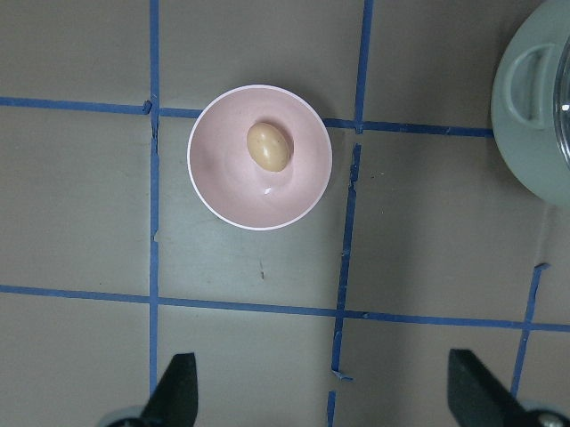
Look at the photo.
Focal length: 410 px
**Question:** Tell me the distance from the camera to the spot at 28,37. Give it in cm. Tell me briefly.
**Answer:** The camera is 46.9 cm from the spot at 28,37.

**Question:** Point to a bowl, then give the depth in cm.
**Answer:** 232,178, 48.4 cm

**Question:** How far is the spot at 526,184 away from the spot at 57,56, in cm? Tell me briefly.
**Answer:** 54.3 cm

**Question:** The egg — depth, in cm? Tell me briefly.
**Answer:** It's about 44.5 cm away.

